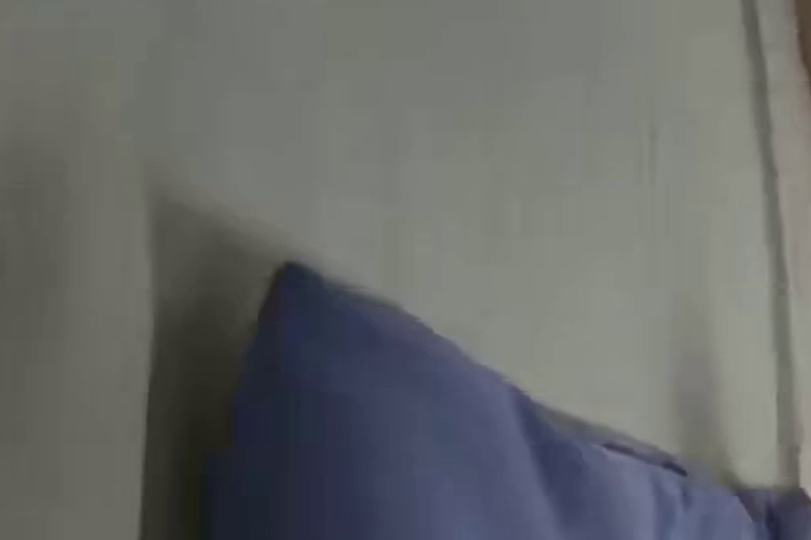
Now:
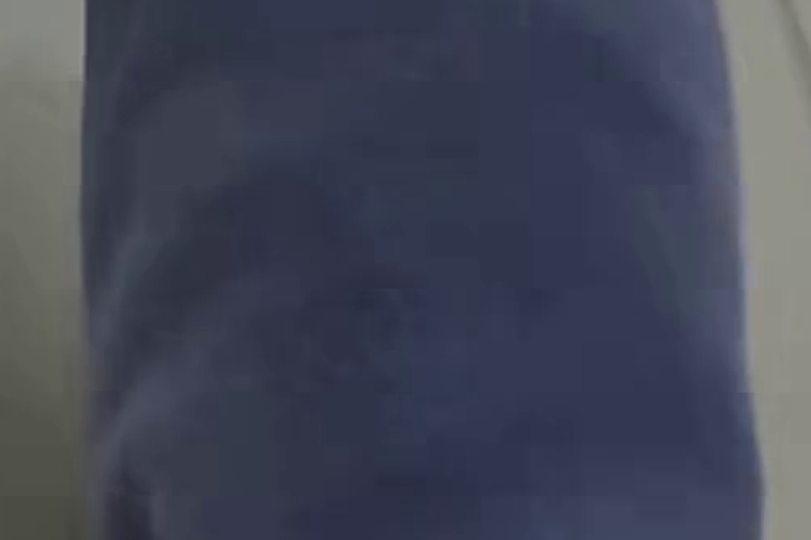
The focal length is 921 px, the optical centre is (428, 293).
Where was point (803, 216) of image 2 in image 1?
[753, 383]
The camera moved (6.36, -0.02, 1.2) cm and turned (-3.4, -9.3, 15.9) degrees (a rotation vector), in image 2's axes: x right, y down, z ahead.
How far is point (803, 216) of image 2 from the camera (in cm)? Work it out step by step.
Same point in image 1: (753, 383)
Lens distortion: too large to triangulate
Depth ≈ 40.2 cm
